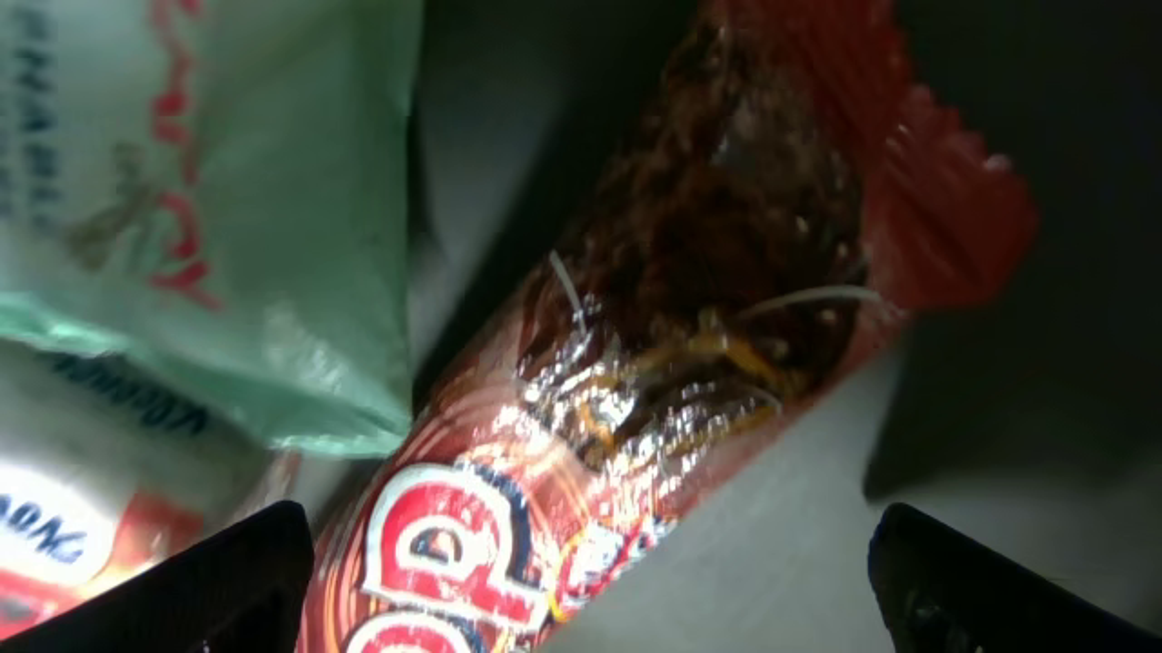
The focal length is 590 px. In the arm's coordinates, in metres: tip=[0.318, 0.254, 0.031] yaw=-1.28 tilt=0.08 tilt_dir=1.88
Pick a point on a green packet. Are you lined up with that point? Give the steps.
Green packet: pixel (204, 115)
Where the gripper would land: (579, 535)
Gap right in the picture ≈ -0.032 m
Gap up in the picture ≈ 0.066 m
Picture right, in the arm's axes = (cos(yaw), sin(yaw)) = (cos(-1.28), sin(-1.28)) = (0.287, -0.958)
Picture up, in the arm's axes = (-sin(yaw), cos(yaw)) = (0.958, 0.287)
Move = gap right × picture right + gap up × picture up = -0.032 × (0.287, -0.958) + 0.066 × (0.958, 0.287) = (0.054, 0.050) m
Goal = tip + move = (0.318, 0.254) + (0.054, 0.050) = (0.372, 0.304) m
Distance to move = √(0.054² + 0.050²) = 0.074 m
Lined up (within 0.02 m)? 0.074 ≥ 0.02, so no
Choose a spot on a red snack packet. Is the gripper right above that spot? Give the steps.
Red snack packet: pixel (805, 211)
Where the gripper would land: (579, 535)
Gap right in the picture ≈ 0.025 m
Gap up in the picture ≈ 0.056 m
Picture right, in the arm's axes = (cos(yaw), sin(yaw)) = (cos(-1.28), sin(-1.28)) = (0.287, -0.958)
Picture up, in the arm's axes = (-sin(yaw), cos(yaw)) = (0.958, 0.287)
Move = gap right × picture right + gap up × picture up = 0.025 × (0.287, -0.958) + 0.056 × (0.958, 0.287) = (0.061, -0.008) m
Goal = tip + move = (0.318, 0.254) + (0.061, -0.008) = (0.379, 0.246) m
Distance to move = √(0.061² + (-0.008)²) = 0.062 m
Lined up (within 0.02 m)? 0.062 ≥ 0.02, so no
